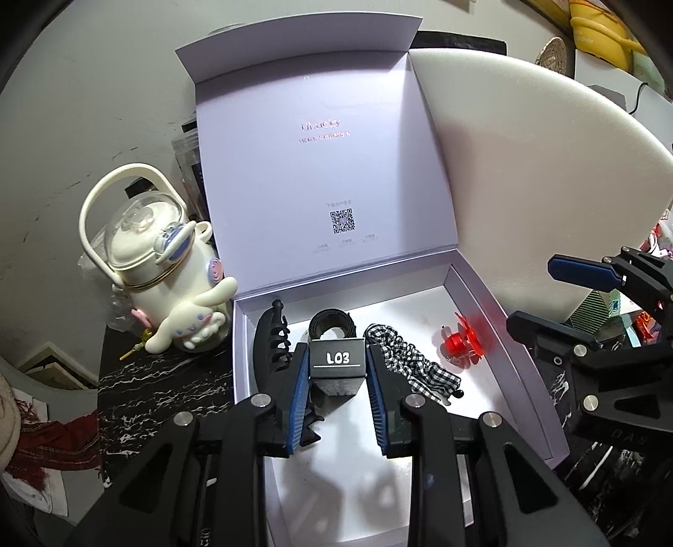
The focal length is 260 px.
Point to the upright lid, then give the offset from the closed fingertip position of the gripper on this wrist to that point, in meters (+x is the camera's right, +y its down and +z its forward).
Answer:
[320, 168], offset (-0.013, -0.133, 0.073)

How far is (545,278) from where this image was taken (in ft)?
0.631

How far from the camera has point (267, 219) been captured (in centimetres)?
20.8

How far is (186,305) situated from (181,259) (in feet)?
0.119

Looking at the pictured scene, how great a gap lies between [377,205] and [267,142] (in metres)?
0.112

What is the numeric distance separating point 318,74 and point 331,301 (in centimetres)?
22.5

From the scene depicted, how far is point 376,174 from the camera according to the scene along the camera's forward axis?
210mm

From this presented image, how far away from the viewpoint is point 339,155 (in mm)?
203

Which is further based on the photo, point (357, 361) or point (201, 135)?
point (201, 135)

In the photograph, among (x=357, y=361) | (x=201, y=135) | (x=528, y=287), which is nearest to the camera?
(x=357, y=361)

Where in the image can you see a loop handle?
(85,218)

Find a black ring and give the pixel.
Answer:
[332, 325]

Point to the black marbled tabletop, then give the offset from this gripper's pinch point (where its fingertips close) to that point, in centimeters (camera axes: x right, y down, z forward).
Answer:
(160,383), offset (-19.6, 7.6, 9.6)

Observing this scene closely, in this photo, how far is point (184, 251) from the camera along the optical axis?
0.165 metres

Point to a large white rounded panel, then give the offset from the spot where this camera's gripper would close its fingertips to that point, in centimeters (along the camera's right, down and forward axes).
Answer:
(526,168), offset (15.1, -12.6, 1.6)

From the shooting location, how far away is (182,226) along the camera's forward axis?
15.6 centimetres

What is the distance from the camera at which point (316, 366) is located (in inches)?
4.25

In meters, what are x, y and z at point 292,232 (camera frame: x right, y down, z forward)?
(-0.036, -0.044, 0.213)

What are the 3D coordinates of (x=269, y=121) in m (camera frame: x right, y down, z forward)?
(-0.058, -0.143, 0.189)

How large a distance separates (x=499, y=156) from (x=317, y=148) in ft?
0.507

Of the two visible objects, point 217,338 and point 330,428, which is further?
point 217,338

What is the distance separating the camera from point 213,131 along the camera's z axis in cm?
18.4

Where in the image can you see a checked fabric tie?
[406, 360]
